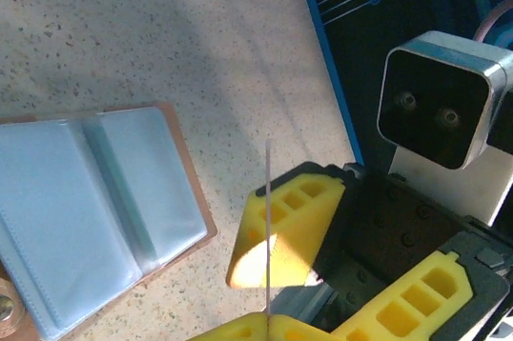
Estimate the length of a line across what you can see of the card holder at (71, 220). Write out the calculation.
Actual size: about 9.6 cm
Opposite edges: (46, 120), (134, 284)
Size in the image = sqrt((134 - 46)^2 + (284 - 120)^2) = 186 px
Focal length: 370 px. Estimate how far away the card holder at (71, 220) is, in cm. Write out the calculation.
Distance from the camera = focal length * actual size / size in the image = 370 * 9.6 / 186 = 19.1 cm
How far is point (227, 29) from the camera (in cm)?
37.3
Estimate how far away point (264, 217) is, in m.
0.15
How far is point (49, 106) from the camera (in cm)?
19.9
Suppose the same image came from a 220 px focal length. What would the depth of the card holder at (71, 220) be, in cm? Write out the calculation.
Distance from the camera = focal length * actual size / size in the image = 220 * 9.6 / 186 = 11.4 cm
